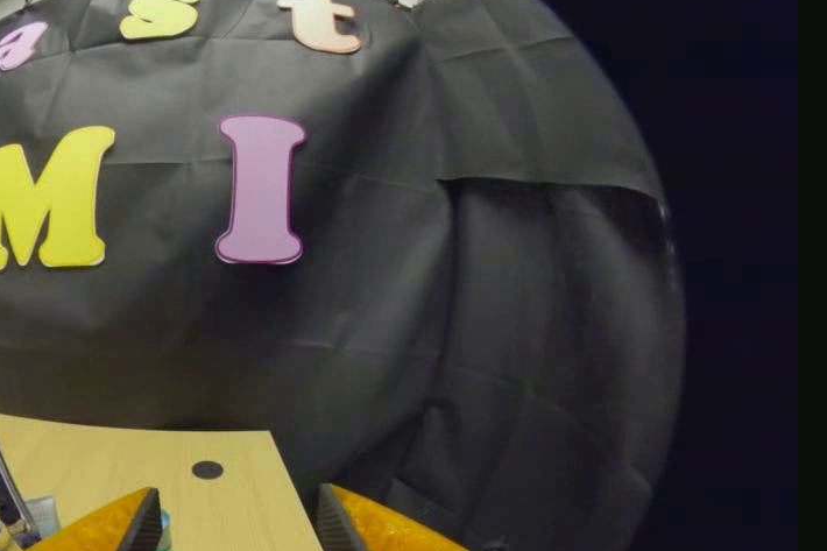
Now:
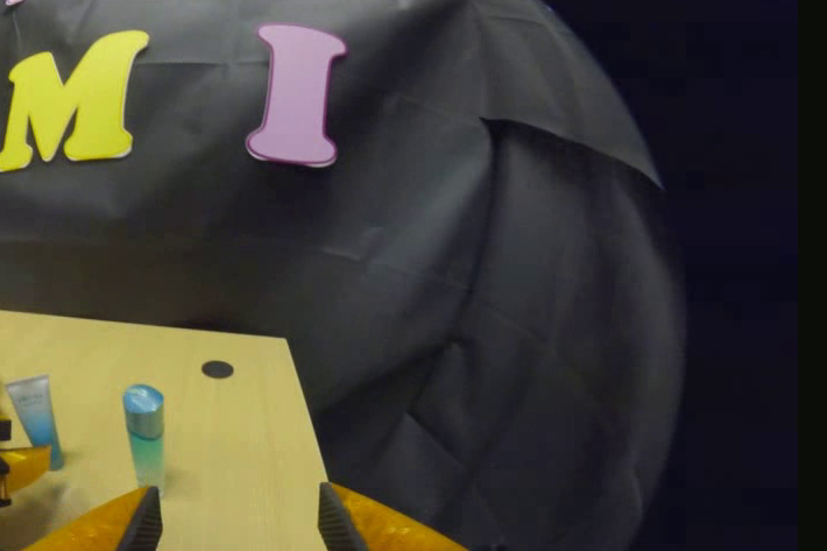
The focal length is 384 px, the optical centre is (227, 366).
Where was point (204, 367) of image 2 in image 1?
[194, 468]
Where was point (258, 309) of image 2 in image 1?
[239, 406]
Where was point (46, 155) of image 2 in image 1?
[21, 259]
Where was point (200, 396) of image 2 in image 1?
[194, 498]
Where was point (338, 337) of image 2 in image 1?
[320, 423]
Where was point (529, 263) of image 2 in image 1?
[496, 324]
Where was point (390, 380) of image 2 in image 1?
[375, 455]
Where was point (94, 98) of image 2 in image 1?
[65, 201]
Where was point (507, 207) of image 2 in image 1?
[468, 272]
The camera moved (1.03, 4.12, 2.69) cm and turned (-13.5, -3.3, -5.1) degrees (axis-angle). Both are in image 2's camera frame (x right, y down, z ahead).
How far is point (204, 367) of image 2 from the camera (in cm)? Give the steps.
Match in image 1: (194, 468)
Lens distortion: too large to triangulate
Depth by eye ~ 70.7 cm
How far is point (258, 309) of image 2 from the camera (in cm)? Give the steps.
Match in image 1: (239, 406)
Lens distortion: small
Corrected for the turn = (239, 406) rotated by (13.5, 3.3, 5.1) degrees = (262, 317)
Shift in y = 317 - 309 = 8 px, too small to triangulate
Depth by eye ~ 81.7 cm
